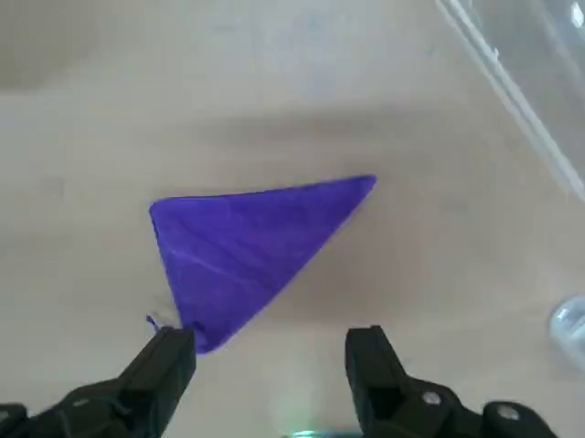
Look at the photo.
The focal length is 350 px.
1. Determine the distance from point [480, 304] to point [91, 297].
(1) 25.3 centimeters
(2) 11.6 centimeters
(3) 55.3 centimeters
3
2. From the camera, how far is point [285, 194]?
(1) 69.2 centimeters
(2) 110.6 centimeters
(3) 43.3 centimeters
3
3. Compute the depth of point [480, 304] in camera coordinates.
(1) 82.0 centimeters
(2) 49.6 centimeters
2
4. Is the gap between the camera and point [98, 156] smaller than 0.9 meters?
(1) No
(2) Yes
2
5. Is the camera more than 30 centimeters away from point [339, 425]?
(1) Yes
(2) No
1
